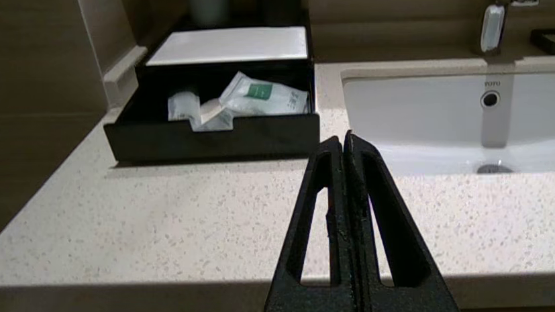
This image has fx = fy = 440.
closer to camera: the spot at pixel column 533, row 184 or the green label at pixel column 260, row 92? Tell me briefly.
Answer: The spot at pixel column 533, row 184 sits closer.
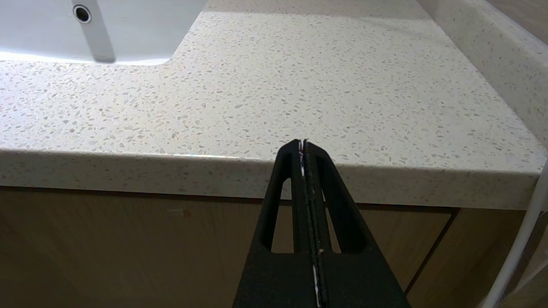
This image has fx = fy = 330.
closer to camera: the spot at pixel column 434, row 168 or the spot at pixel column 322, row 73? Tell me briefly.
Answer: The spot at pixel column 434, row 168 sits closer.
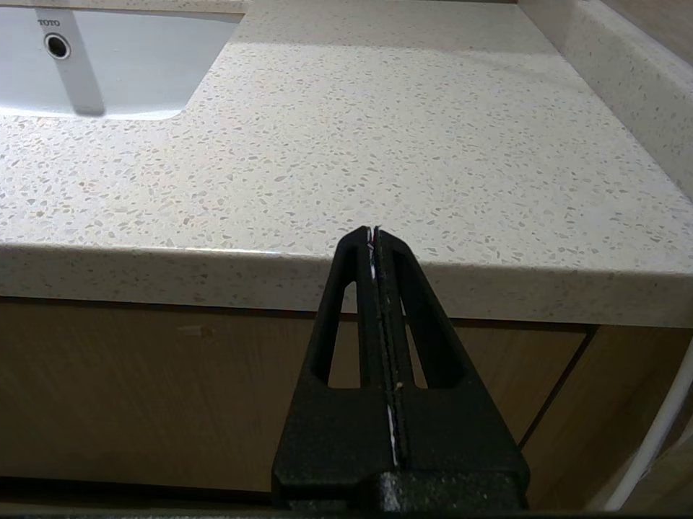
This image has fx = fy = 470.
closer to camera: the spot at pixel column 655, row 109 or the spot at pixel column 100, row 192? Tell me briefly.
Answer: The spot at pixel column 100, row 192 sits closer.
